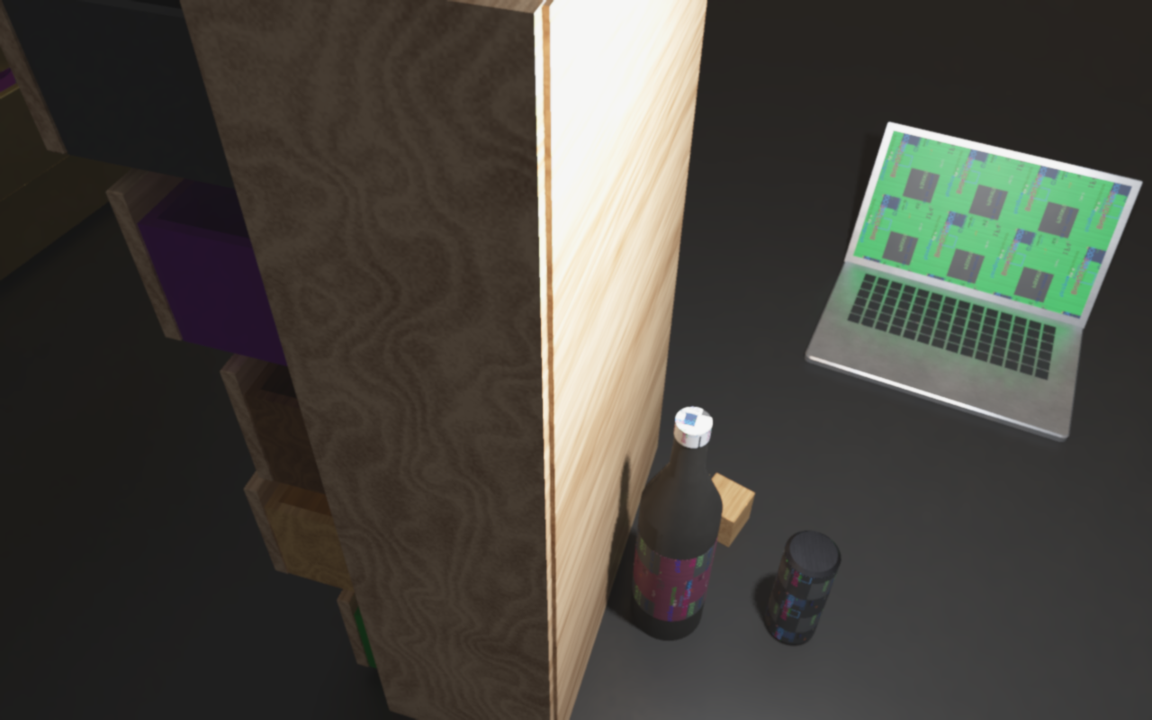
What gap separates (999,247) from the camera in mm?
1316

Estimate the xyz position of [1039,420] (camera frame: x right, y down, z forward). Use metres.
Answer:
(0.578, 0.076, 1.176)

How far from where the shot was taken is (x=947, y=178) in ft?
4.345

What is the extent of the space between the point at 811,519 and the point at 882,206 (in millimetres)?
521

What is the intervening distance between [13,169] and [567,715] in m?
1.012

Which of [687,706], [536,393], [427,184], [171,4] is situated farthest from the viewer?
[687,706]

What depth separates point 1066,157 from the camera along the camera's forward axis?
1615 mm

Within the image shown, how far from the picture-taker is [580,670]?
0.920 m

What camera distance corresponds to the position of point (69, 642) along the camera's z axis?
3.171 ft

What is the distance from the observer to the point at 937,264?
1349 mm

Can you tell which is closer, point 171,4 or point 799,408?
point 171,4

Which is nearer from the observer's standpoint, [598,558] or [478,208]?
[478,208]

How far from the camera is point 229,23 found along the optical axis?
41.7cm

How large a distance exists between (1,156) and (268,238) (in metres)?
0.956

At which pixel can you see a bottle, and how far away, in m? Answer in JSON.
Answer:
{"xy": [677, 535], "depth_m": 0.842}

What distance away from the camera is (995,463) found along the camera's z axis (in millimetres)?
1142

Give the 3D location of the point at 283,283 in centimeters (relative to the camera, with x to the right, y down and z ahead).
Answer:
(-16.4, -4.2, 52.7)

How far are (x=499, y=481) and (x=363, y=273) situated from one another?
16.7 centimetres
